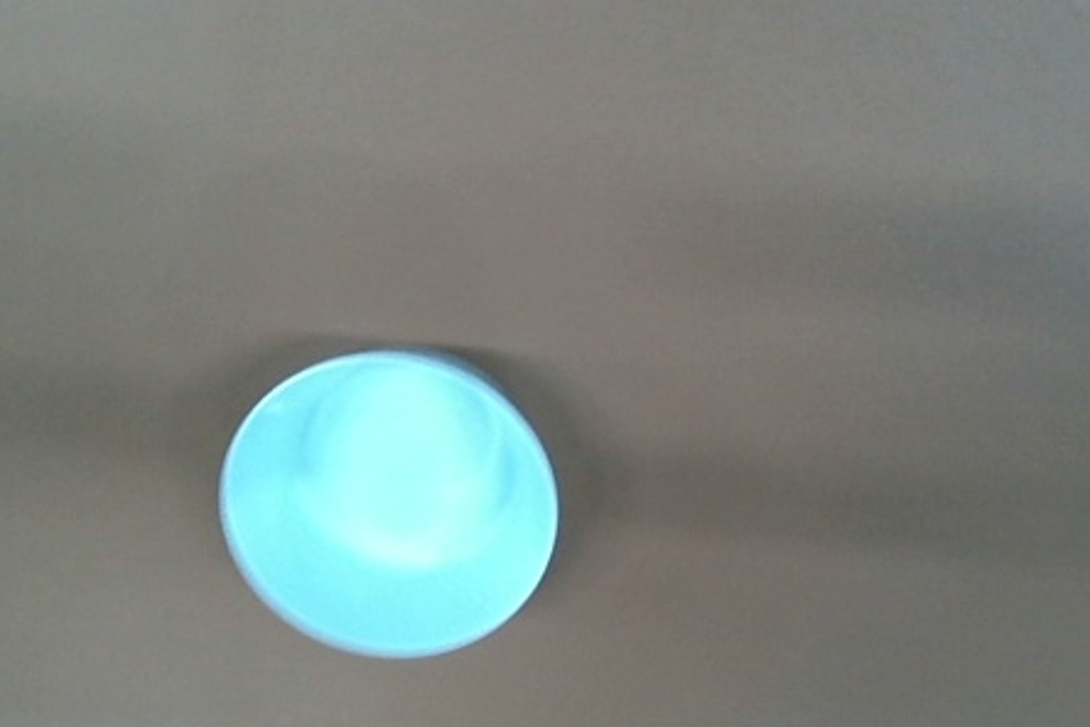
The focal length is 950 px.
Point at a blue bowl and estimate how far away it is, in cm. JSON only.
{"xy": [391, 499], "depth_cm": 38.3}
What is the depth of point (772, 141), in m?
0.33
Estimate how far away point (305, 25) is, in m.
0.32
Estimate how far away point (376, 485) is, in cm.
38.1
